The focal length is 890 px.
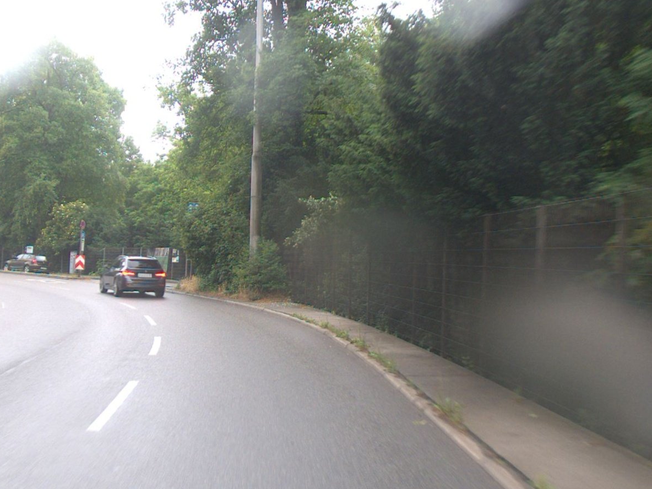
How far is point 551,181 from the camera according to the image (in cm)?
963

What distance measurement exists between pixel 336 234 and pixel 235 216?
6213mm

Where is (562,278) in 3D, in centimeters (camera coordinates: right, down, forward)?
(276, 38, 1053)

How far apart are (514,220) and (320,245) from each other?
55.5 feet

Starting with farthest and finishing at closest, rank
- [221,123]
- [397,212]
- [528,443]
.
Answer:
[221,123]
[397,212]
[528,443]

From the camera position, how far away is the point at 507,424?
7.74 metres

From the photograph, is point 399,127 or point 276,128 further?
point 276,128

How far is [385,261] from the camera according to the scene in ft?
60.6

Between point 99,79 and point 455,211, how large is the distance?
70.9 m

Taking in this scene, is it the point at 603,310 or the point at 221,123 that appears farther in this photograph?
the point at 221,123

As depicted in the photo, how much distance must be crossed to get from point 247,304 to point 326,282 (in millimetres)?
4287

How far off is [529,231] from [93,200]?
229ft

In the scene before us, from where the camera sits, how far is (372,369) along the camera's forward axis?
12.2 meters

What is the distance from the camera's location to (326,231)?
26.3m

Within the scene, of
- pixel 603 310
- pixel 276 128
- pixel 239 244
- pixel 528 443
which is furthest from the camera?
pixel 276 128

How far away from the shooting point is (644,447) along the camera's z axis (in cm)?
806

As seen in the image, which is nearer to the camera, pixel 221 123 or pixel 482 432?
pixel 482 432

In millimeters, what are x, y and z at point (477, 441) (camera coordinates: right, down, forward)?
(1224, 1525, 7248)

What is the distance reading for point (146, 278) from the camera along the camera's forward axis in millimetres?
31165

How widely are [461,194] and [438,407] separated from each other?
12.5ft

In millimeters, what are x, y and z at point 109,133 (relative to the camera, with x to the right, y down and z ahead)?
(-17602, -8640, 71843)

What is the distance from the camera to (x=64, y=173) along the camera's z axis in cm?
6839

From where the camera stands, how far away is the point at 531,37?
10.4 metres
